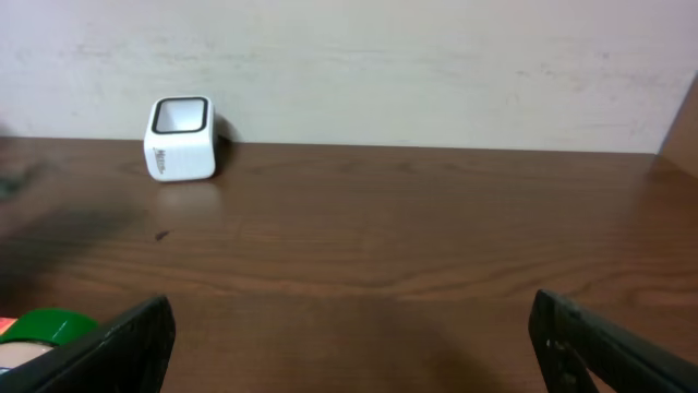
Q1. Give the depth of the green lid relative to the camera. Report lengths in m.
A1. 0.209

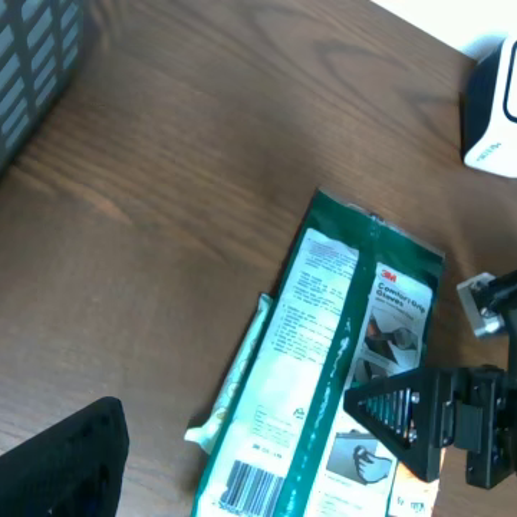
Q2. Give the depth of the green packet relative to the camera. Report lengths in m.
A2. 0.322

